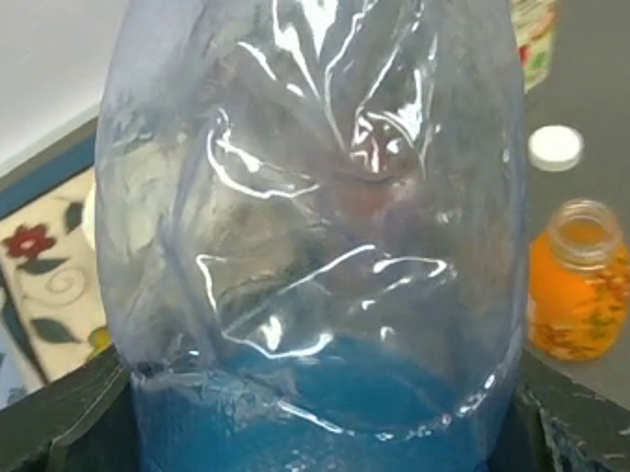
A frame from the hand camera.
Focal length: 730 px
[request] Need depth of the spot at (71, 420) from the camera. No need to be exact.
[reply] 87 mm
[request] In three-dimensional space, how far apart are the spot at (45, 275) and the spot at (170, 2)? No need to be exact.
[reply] 545 mm
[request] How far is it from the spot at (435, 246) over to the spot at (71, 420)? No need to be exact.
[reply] 48 mm
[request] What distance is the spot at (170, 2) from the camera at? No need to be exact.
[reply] 88 mm
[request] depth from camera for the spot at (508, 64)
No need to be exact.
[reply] 89 mm
